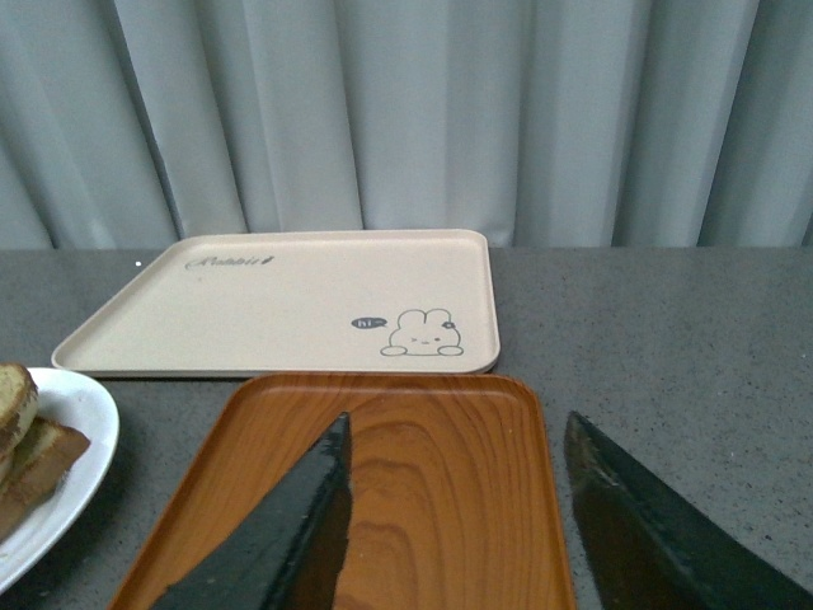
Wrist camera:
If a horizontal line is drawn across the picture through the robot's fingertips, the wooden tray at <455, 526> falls below it.
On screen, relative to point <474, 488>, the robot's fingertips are higher.
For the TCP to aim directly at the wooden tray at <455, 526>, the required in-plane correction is 19 mm to the right and 180 mm down.
